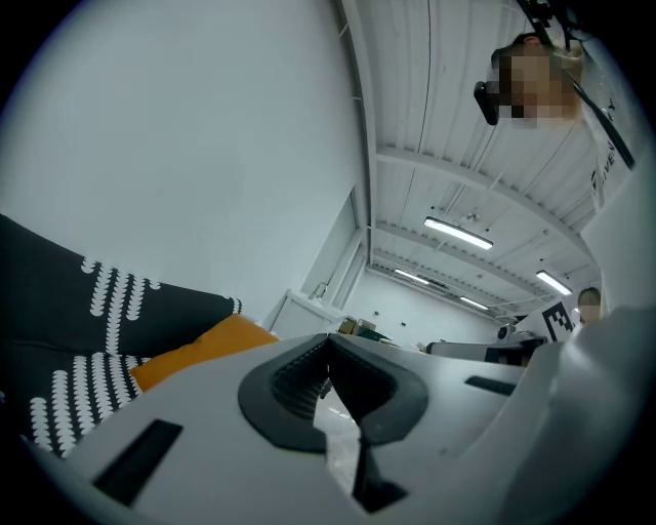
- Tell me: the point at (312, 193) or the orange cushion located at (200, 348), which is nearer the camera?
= orange cushion located at (200, 348)
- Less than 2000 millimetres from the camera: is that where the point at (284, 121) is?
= yep
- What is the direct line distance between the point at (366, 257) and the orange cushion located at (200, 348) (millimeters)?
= 4609
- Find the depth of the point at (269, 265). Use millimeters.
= 1048
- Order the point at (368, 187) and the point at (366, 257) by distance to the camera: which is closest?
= point at (368, 187)
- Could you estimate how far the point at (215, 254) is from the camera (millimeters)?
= 662
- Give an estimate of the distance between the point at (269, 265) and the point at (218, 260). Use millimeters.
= 387
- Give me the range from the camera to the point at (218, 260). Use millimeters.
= 688
